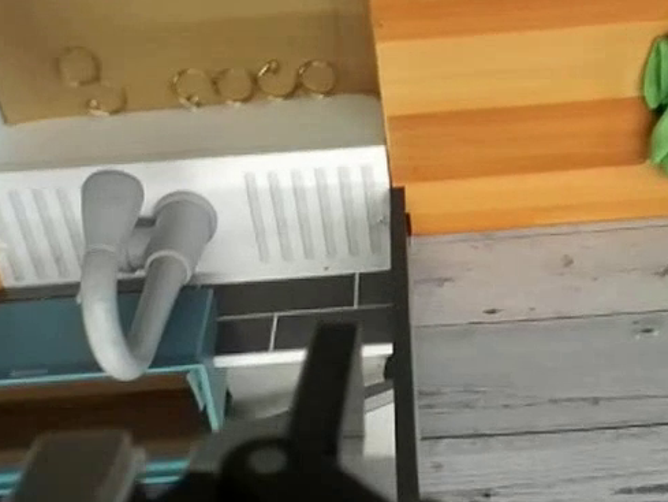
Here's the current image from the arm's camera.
### distance the point at (529, 472) and the point at (152, 164)
I need it in mm.
401 mm.

### Check whether the distance from the camera to the point at (529, 472) is below 400 mm. Return a boolean.
False

### Tell me which of the point at (323, 289) and the point at (114, 493) sits nearer to the lens.
The point at (114, 493).

### How far is the point at (354, 148) located from the point at (272, 177) (mm)?
71 mm.

